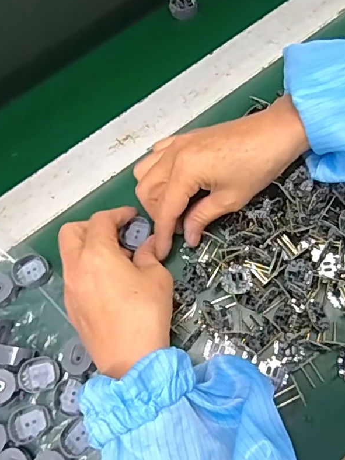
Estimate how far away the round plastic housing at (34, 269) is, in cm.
36.4
